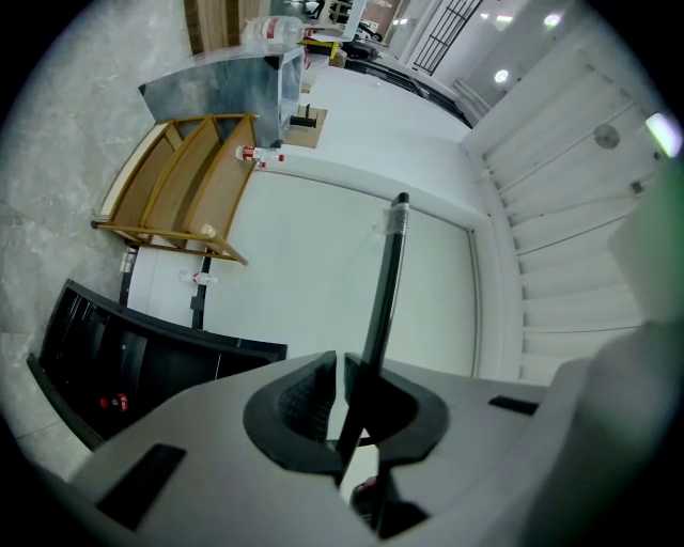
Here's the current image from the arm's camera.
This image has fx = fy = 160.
1. From the viewpoint of this shot, is the surface at x=422, y=246 under 2000 millimetres away?
yes
2. Based on this photo, what's the distance between the surface at x=416, y=180 and the surface at x=422, y=246? Report lengths in mm. No need to be exact.
I'd say 512 millimetres.
3. Report the depth value at the surface at x=294, y=163. Report lengths in mm. No need to be exact.
922 millimetres or so.
